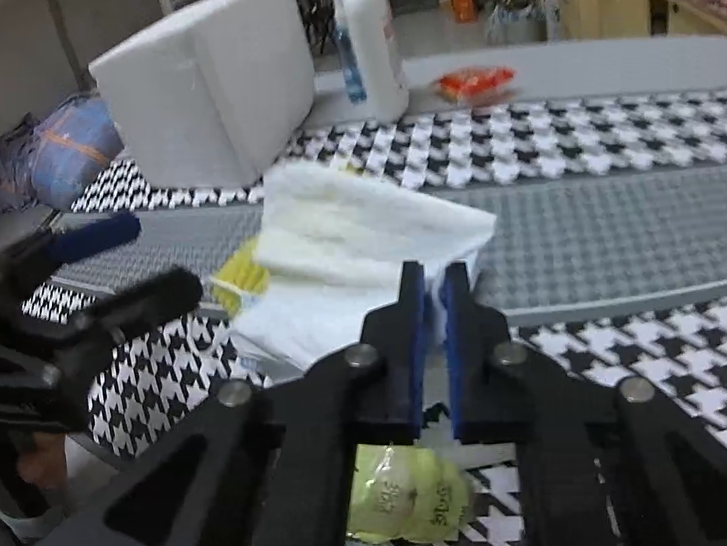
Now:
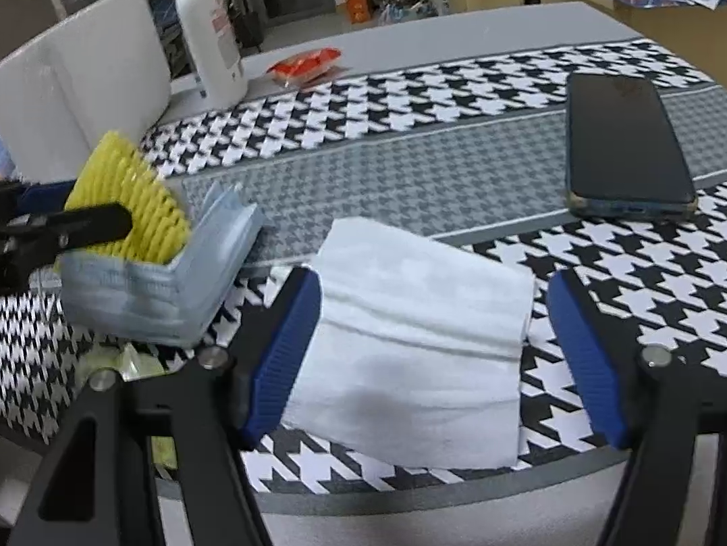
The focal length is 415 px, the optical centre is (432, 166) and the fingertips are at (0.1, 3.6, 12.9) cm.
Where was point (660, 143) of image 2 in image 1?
out of view
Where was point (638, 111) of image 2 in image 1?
out of view
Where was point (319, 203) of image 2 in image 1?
[536, 249]
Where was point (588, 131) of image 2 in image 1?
out of view
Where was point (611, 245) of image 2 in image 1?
out of view
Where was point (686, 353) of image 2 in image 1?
out of view
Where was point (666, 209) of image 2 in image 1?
out of view
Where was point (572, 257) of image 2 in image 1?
out of view
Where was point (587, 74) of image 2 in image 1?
out of view
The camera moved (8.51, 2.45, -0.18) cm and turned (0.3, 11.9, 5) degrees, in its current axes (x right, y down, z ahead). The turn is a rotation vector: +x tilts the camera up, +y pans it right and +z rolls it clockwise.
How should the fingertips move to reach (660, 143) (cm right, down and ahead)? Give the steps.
Same point in image 1: out of view, so can't triangulate
Depth ≈ 23.2 cm
Right of the camera ≈ 14.3 cm
Down from the camera ≈ -1.4 cm
From the fingertips = (right, down, depth) - fingertips = (14.3, -1.4, 23.2) - (0.1, 3.6, 12.9) = (14.2, -5.0, 10.3) cm
Between the fingers? no
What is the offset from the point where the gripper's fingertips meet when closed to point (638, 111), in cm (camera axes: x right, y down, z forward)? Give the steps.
Same point in image 1: out of view, so can't triangulate
Depth ≈ 26.6 cm
Right of the camera ≈ 14.5 cm
Down from the camera ≈ -3.9 cm
From the fingertips = (right, down, depth) - fingertips = (14.5, -3.9, 26.6) - (0.1, 3.6, 12.9) = (14.4, -7.5, 13.7) cm
Between the fingers? no
